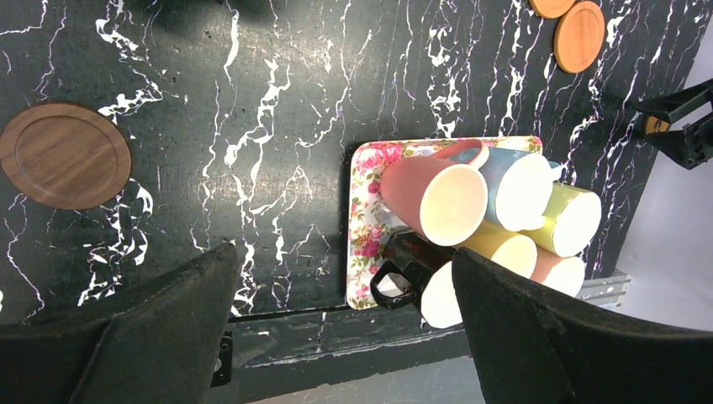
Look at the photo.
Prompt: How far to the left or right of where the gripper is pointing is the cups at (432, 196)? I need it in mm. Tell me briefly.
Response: Estimate: 80 mm right.

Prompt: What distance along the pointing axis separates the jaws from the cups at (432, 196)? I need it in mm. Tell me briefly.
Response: Around 143 mm to go.

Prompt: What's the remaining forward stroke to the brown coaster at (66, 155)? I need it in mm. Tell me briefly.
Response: It's 140 mm.

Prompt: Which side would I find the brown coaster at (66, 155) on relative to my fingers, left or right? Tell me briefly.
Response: Pretty sure it's left.

